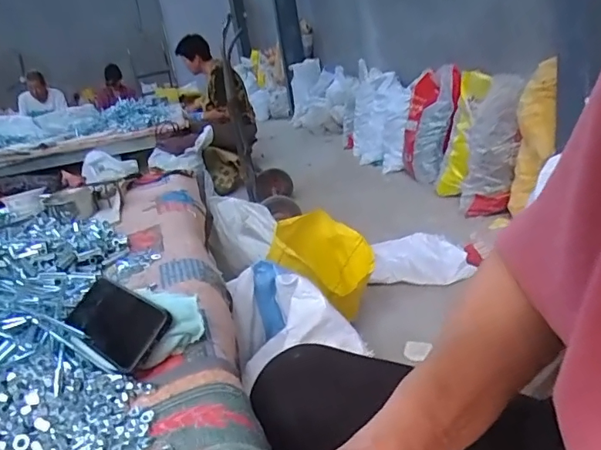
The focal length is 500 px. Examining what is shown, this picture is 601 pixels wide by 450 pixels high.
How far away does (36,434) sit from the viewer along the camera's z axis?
0.44 m

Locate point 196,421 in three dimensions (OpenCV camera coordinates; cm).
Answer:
(-9.1, 17.2, 42.9)

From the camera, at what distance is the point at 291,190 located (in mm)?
2824

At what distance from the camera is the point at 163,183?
1313mm

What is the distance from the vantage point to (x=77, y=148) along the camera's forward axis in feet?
8.00

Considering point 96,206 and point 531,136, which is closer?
point 96,206

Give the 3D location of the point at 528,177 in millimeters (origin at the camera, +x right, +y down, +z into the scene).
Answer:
(783, -163, 1731)

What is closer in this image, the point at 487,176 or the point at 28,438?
the point at 28,438

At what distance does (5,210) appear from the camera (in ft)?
3.88

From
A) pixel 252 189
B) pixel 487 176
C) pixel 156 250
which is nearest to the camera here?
pixel 156 250

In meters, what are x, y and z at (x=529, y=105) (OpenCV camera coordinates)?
(0.767, -0.400, 1.690)

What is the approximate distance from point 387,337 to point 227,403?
102.9 centimetres

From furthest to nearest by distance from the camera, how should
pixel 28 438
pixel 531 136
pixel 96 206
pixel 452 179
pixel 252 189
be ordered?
pixel 252 189
pixel 452 179
pixel 531 136
pixel 96 206
pixel 28 438

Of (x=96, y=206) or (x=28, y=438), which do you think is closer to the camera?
(x=28, y=438)

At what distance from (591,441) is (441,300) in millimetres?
1315

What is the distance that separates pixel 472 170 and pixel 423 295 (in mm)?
734

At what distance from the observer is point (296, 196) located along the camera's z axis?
2804 millimetres

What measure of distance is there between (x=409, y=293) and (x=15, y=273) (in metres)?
1.12

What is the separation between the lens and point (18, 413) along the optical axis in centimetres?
45.6

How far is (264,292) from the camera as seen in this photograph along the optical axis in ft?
3.16

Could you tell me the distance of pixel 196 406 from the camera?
17.63 inches

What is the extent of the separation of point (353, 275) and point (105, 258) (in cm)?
63.4

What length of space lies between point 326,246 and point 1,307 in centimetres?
85.4
